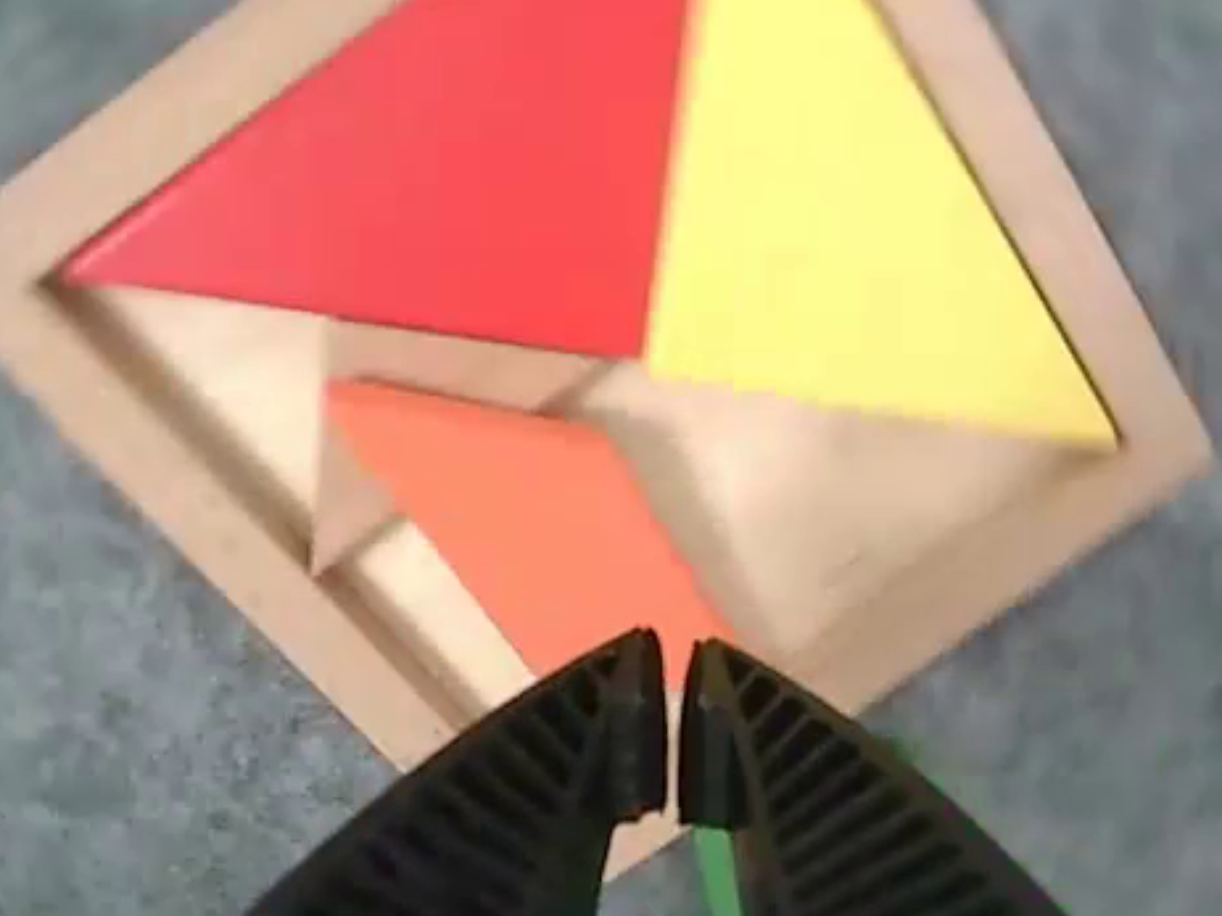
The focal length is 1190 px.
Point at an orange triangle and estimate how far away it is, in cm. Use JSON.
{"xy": [531, 505], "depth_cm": 16.0}
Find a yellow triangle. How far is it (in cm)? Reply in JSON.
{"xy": [835, 262], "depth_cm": 15.6}
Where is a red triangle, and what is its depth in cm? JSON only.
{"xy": [455, 178], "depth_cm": 14.3}
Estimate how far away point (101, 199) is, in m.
0.14
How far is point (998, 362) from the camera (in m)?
0.17
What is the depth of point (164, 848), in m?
0.17
